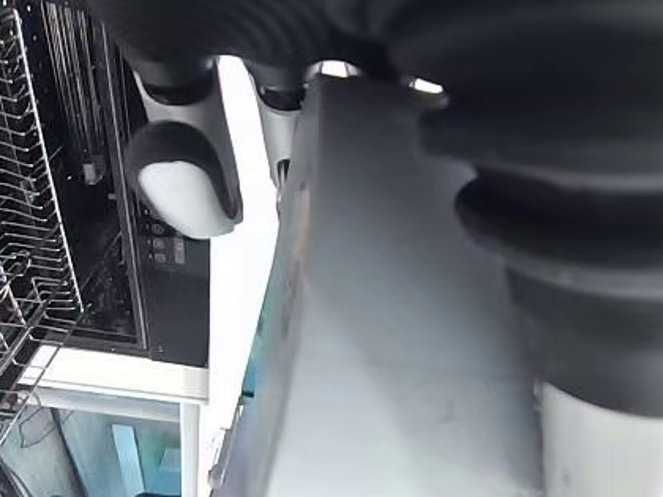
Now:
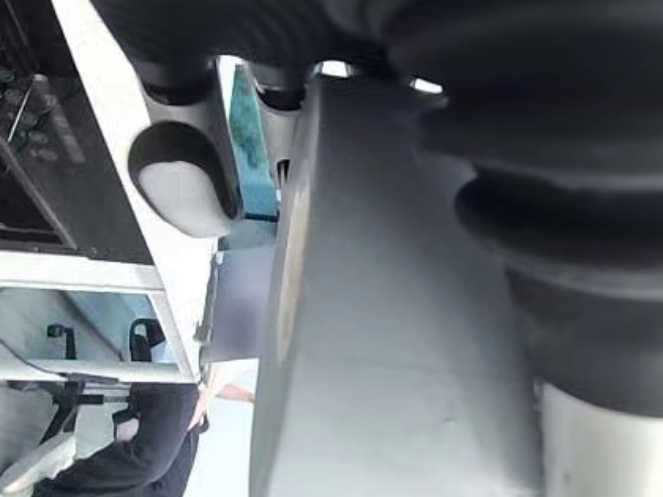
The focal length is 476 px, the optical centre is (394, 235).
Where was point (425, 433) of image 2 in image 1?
moved
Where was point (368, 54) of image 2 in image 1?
on the gripper
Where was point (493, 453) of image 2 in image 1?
moved
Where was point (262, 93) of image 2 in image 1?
on the gripper
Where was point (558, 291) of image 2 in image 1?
on the gripper
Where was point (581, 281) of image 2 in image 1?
on the gripper
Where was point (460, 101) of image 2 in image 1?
on the gripper
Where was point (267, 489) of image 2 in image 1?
on the gripper
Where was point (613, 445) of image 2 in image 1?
on the gripper
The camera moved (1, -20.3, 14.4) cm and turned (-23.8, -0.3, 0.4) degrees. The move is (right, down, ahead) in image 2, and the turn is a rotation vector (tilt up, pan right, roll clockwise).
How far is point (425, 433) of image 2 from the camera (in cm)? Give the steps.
Match in image 1: it moved, so can't triangulate
Depth ≈ 8.1 cm
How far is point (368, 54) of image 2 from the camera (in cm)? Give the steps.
Match in image 1: it moves with the camera, so can't triangulate
Depth ≈ 8.6 cm
